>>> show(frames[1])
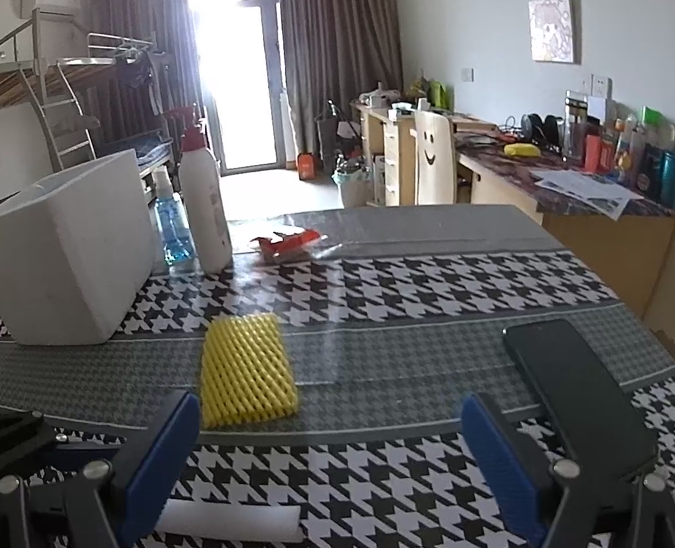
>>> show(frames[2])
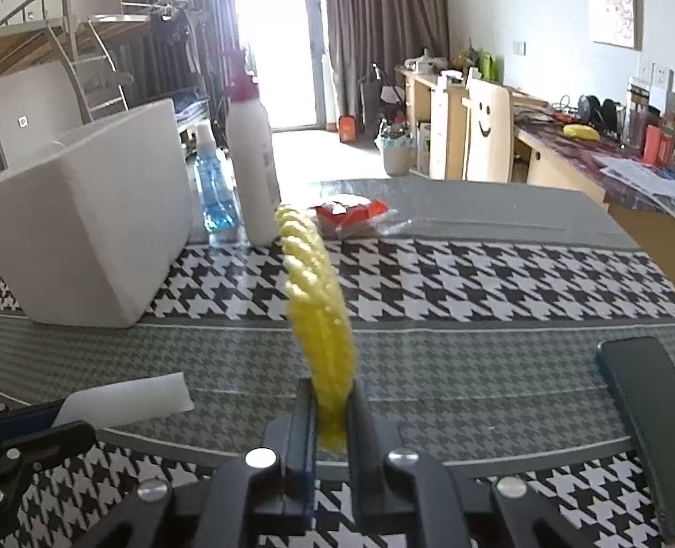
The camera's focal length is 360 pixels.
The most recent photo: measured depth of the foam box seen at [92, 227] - 19.6 cm
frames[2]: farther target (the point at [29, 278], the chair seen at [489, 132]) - The chair seen at [489, 132]
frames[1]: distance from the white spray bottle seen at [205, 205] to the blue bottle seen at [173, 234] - 8.5 cm
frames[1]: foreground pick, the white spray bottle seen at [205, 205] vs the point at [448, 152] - The white spray bottle seen at [205, 205]
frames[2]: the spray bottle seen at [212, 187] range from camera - 34.3 cm
